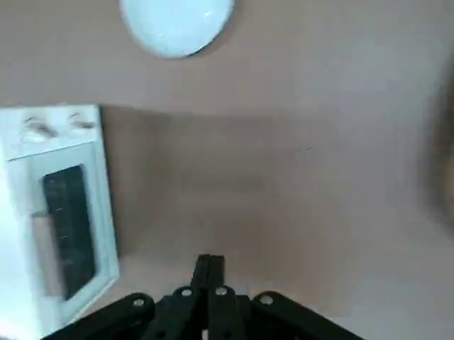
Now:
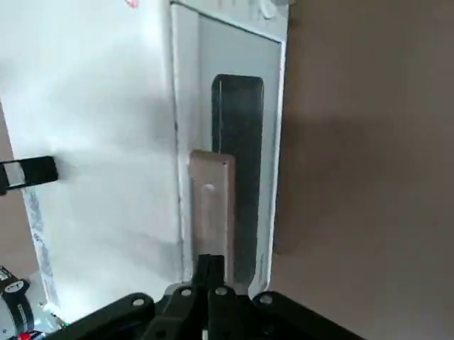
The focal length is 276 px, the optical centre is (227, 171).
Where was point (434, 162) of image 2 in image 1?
[190, 194]
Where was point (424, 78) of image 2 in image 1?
[178, 154]
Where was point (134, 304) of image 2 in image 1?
on the gripper
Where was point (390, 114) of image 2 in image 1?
[168, 171]
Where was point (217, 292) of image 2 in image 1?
on the gripper
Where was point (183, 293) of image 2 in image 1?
on the gripper
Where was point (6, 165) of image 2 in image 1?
out of view
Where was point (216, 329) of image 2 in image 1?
on the gripper
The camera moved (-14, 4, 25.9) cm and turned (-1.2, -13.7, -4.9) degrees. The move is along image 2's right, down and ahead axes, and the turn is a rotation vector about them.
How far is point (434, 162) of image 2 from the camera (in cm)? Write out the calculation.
In image 1: (190, 194)
Lens distortion: small
With the camera's turn undone = (190, 194) rotated by (1.2, 13.7, 4.9) degrees = (255, 188)
Shift in x = 255 - 434 = -179 px
Pixels from centre = 255 - 227 = 28 px
Depth = (focal length · move right - pixels from centre · move ahead) / shift = (276 · (-14) - 28 · 25.9) / (-179) = (-3864 - 725.2) / (-179) = -4589.2 / (-179) = 25.6 cm
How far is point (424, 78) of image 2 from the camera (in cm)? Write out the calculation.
In image 1: (178, 154)
Lens distortion: small
With the camera's turn undone = (178, 154) rotated by (1.2, 13.7, 4.9) degrees = (246, 147)
Shift in x = 246 - 424 = -178 px
Pixels from centre = 246 - 227 = 19 px
Depth = (focal length · move right - pixels from centre · move ahead) / shift = (276 · (-14) - 19 · 25.9) / (-178) = (-3864 - 492.1) / (-178) = -4356.1 / (-178) = 24.5 cm
